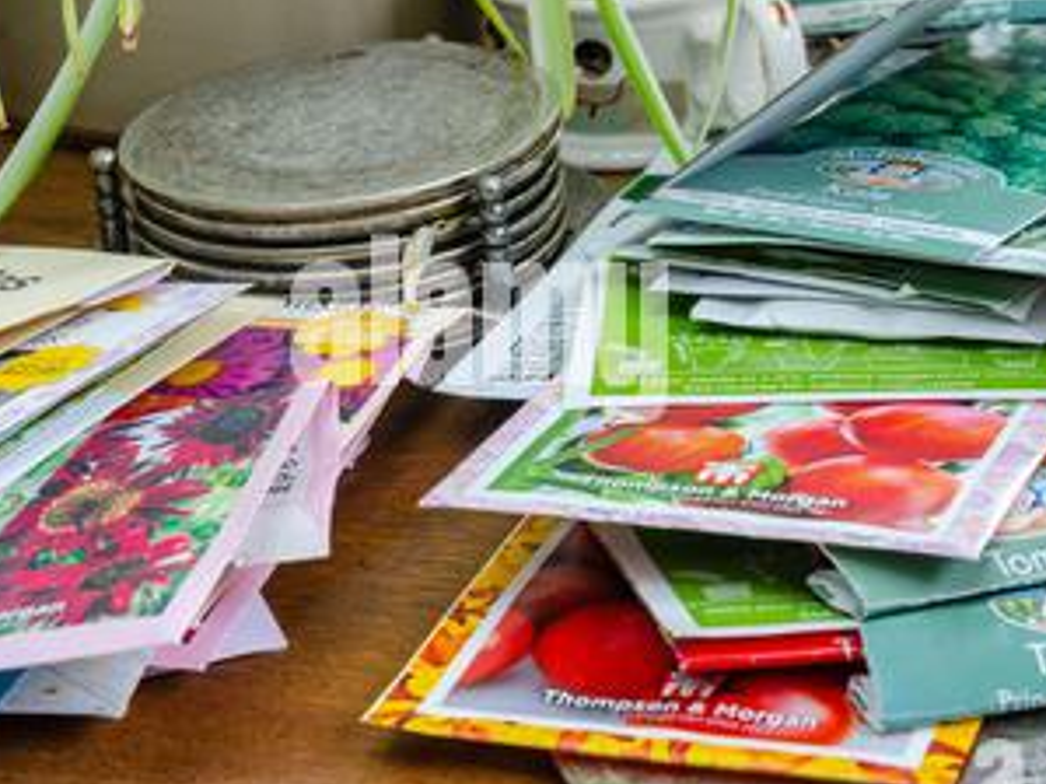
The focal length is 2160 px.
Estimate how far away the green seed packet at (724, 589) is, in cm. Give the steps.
Endpoints: (593, 525), (857, 625)
Real span ≈ 8.4 cm
Span in the image = sqrt((857 - 593)^2 + (625 - 525)^2) = 282 px
Distance = focal length * real span / span in the image = 2160 * 8.4 / 282 = 64.3 cm
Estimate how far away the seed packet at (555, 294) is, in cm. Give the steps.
Endpoints: (670, 163), (449, 395)
Real span ≈ 11.8 cm
Span in the image = sqrt((670 - 449)^2 + (395 - 163)^2) = 320 px
Distance = focal length * real span / span in the image = 2160 * 11.8 / 320 = 79.7 cm
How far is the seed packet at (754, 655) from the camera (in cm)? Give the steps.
Endpoints: (673, 657), (861, 648)
Real span ≈ 5.3 cm
Span in the image = sqrt((861 - 673)^2 + (657 - 648)^2) = 188 px
Distance = focal length * real span / span in the image = 2160 * 5.3 / 188 = 60.9 cm
